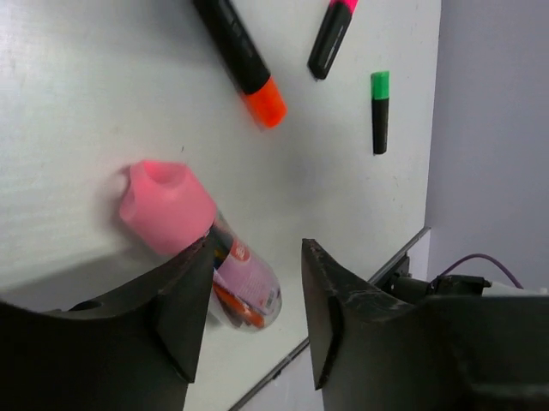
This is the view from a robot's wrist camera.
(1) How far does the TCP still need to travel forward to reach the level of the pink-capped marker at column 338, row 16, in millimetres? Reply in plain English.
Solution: Along the tool axis, the pink-capped marker at column 338, row 16 sits beyond the tool tip by 253 millimetres.
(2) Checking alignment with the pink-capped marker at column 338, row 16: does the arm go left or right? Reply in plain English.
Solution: Relative to the end effector, the pink-capped marker at column 338, row 16 falls on the right.
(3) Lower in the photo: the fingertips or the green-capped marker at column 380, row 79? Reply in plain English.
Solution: In the photo, the fingertips appear lower than the green-capped marker at column 380, row 79.
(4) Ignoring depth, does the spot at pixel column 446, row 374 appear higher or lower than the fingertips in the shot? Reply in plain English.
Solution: In the shot, the spot at pixel column 446, row 374 appears lower than the fingertips.
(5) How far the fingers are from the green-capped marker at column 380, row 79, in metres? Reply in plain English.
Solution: The green-capped marker at column 380, row 79 sits 0.352 metres from the gripper's fingertips.
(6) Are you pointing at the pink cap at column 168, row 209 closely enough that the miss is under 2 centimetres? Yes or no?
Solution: no
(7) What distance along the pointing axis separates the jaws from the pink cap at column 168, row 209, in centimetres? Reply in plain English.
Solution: Along the gripper's pointing direction, the pink cap at column 168, row 209 lies ahead of the fingertips by 1.8 centimetres.
